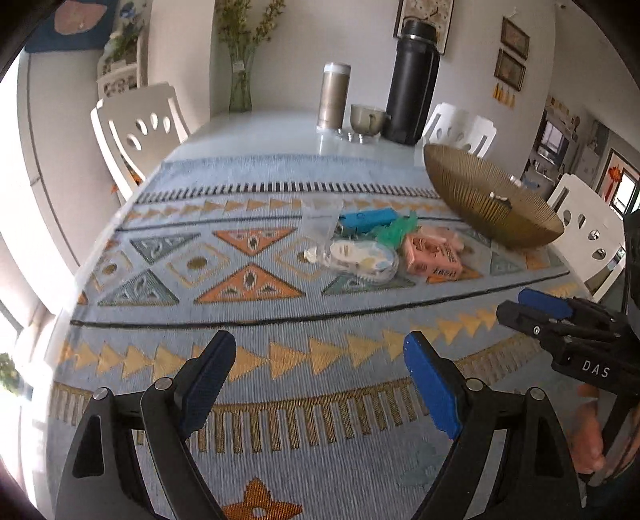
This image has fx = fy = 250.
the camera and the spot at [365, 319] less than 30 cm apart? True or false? true
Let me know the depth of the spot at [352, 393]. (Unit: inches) 5.3 in
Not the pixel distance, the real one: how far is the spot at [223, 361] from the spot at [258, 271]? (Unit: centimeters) 11.1 cm
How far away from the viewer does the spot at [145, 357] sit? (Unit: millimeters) 128 mm
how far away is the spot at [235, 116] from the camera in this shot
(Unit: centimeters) 69.0 cm
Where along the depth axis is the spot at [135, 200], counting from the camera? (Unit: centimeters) 26.1 cm
